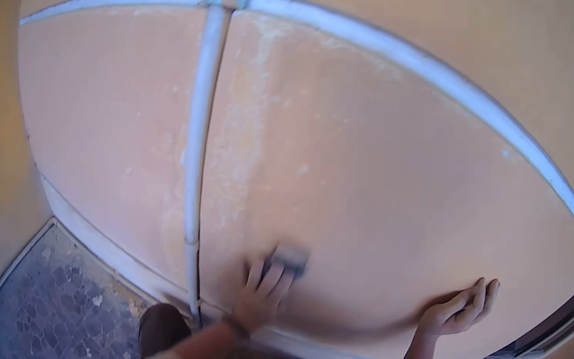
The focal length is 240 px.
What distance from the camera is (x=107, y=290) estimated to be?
61.9 cm

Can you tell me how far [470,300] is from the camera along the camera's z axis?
0.236m

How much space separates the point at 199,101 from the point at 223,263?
0.261 meters

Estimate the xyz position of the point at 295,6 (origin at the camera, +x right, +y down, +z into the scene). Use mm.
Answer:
(6, -143, 159)

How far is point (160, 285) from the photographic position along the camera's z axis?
1.842ft

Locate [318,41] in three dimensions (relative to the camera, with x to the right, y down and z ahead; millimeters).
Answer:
(25, -108, 163)

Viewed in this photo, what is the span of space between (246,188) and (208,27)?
0.566 feet

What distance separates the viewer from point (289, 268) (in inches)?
11.53

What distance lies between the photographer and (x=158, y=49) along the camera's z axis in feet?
0.648

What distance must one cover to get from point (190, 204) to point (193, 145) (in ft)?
0.292

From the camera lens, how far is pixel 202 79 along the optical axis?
0.195 metres

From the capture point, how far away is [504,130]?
147 millimetres

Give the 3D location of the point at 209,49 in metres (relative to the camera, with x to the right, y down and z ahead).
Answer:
(-0.068, -0.114, 0.178)

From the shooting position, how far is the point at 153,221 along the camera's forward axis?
14.49 inches

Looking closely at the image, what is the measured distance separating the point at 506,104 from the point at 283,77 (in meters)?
0.204

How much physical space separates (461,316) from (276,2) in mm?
443

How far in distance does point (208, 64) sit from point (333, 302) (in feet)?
1.151

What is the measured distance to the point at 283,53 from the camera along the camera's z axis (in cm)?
17.6
